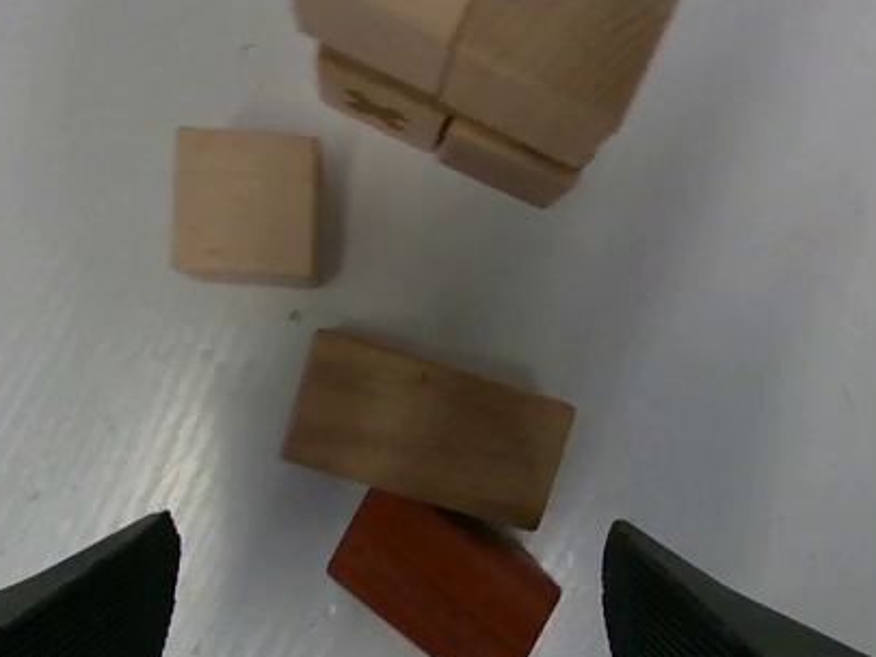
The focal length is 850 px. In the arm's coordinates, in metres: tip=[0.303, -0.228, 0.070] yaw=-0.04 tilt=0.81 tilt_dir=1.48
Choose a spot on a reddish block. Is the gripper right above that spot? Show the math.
Reddish block: at (442, 593)
Going straight down, the gripper lands at: (384, 496)
Error right in the image ~ 0.014 m
Error up in the image ~ -0.020 m
Image right, in the arm's axes = (cos(yaw), sin(yaw)) = (cos(-0.04), sin(-0.04)) = (0.999, -0.040)
Image up, in the arm's axes = (-sin(yaw), cos(yaw)) = (0.040, 0.999)
Move = error right * image right + error up * image up = 0.014 * (0.999, -0.040) + (-0.020) * (0.040, 0.999) = (0.013, -0.021) m
Target = tip + move = (0.303, -0.228) + (0.013, -0.021) = (0.316, -0.249) m
Length of the move = sqrt(0.013**2 + (-0.021)**2) = 0.025 m
Lined up (within 0.02 m)? 0.025 >= 0.02, so no
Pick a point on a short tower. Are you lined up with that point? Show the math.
Short tower: at (485, 20)
Going straight down, the gripper lands at: (384, 496)
Error right in the image ~ 0.016 m
Error up in the image ~ 0.085 m
Image right, in the arm's axes = (cos(yaw), sin(yaw)) = (cos(-0.04), sin(-0.04)) = (0.999, -0.040)
Image up, in the arm's axes = (-sin(yaw), cos(yaw)) = (0.040, 0.999)
Move = error right * image right + error up * image up = 0.016 * (0.999, -0.040) + 0.085 * (0.040, 0.999) = (0.019, 0.084) m
Target = tip + move = (0.303, -0.228) + (0.019, 0.084) = (0.322, -0.144) m
Length of the move = sqrt(0.019**2 + 0.084**2) = 0.086 m
Lined up (within 0.02 m)? 0.086 >= 0.02, so no
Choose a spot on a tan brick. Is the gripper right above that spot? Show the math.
Tan brick: at (425, 431)
Going straight down, the gripper lands at: (384, 496)
Error right in the image ~ 0.009 m
Error up in the image ~ 0.016 m
Image right, in the arm's axes = (cos(yaw), sin(yaw)) = (cos(-0.04), sin(-0.04)) = (0.999, -0.040)
Image up, in the arm's axes = (-sin(yaw), cos(yaw)) = (0.040, 0.999)
Move = error right * image right + error up * image up = 0.009 * (0.999, -0.040) + 0.016 * (0.040, 0.999) = (0.010, 0.016) m
Target = tip + move = (0.303, -0.228) + (0.010, 0.016) = (0.313, -0.212) m
Length of the move = sqrt(0.010**2 + 0.016**2) = 0.019 m
Lined up (within 0.02 m)? 0.019 < 0.02, so yes
